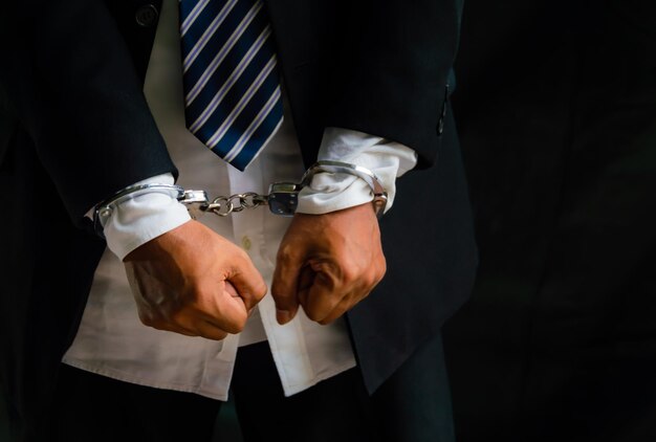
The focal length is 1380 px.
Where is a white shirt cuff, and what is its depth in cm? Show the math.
Position in the image: (351, 184)
Edges: (299, 200), (406, 146)
Span in pixels = √((406 - 299)² + (200 - 146)²) = 120 px
Actual span ≈ 8.7 cm
Distance from the camera = focal length × actual span / span in pixels = 1380 × 8.7 / 120 = 100.0 cm
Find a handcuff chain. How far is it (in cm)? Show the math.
Position in the image: (234, 203)
Edges: (183, 202), (267, 198)
Span in pixels = √((267 - 183)² + (202 - 198)²) = 84 px
Actual span ≈ 6.2 cm
Distance from the camera = focal length × actual span / span in pixels = 1380 × 6.2 / 84 = 101.9 cm
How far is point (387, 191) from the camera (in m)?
1.017
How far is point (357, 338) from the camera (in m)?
1.078
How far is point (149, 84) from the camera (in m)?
1.016
